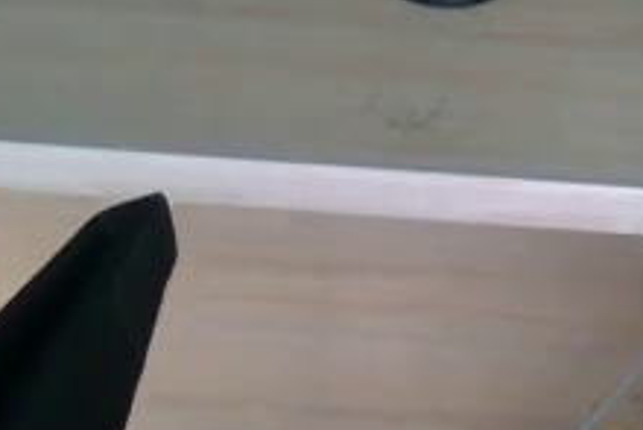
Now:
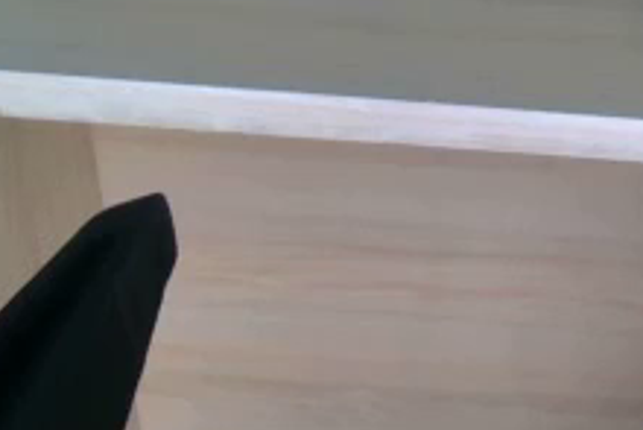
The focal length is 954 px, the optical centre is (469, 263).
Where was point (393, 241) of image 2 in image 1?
[268, 253]
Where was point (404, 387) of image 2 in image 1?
[298, 402]
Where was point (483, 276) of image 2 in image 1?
[367, 289]
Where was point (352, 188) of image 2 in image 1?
hidden
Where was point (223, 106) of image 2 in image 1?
out of view
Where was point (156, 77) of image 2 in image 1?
out of view
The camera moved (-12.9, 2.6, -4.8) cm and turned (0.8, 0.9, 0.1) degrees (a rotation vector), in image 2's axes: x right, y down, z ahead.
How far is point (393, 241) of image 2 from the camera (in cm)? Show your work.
Match in image 1: (268, 253)
Lens distortion: small
Without the rotation = (268, 253) rotated by (-0.8, -0.9, -0.1) degrees = (252, 267)
Parallax in x = 252 - 393 = -141 px
Pixels from centre = 252 - 469 = -217 px
Depth = (focal length * move right - pixels from centre * move ahead) / parallax = (954 * (-12.9) - (-217) * (-4.8)) / (-141) = (-12306.6 - 1041.6) / (-141) = -13348.2 / (-141) = 94.7 cm
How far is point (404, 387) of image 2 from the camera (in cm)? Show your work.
Match in image 1: (298, 402)
Lens distortion: small
Without the rotation = (298, 402) rotated by (-0.8, -0.9, -0.1) degrees = (282, 416)
Parallax in x = 282 - 404 = -122 px
Pixels from centre = 282 - 469 = -187 px
Depth = (focal length * move right - pixels from centre * move ahead) / parallax = (954 * (-12.9) - (-187) * (-4.8)) / (-122) = (-12306.6 - 897.6) / (-122) = -13204.2 / (-122) = 108.2 cm
